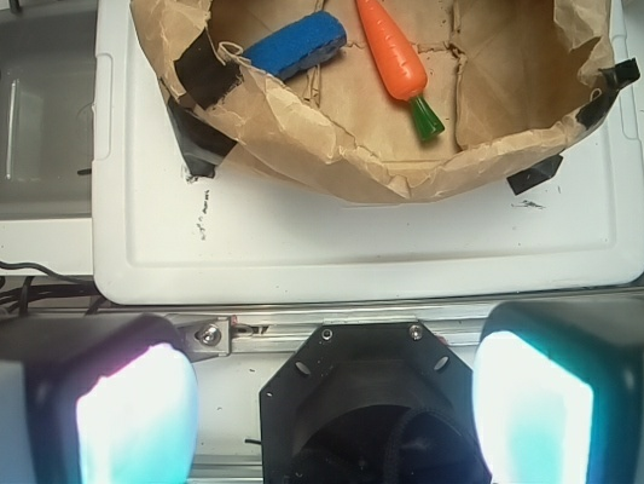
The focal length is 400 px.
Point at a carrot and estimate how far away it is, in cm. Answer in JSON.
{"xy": [390, 52], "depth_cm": 27.7}
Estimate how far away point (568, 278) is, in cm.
27.8
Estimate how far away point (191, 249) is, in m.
0.290
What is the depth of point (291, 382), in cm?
26.1
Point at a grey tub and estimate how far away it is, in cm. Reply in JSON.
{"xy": [12, 121], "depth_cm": 35.3}
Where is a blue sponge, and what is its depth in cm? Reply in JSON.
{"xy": [296, 44], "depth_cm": 27.2}
